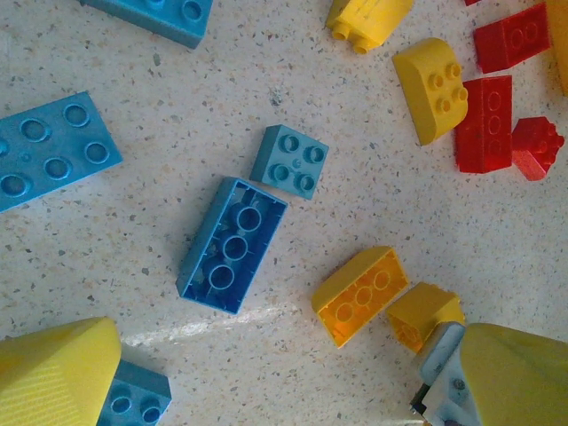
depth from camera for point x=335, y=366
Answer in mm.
240 millimetres
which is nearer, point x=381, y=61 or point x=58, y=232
point x=58, y=232
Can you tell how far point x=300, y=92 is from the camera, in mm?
199 millimetres
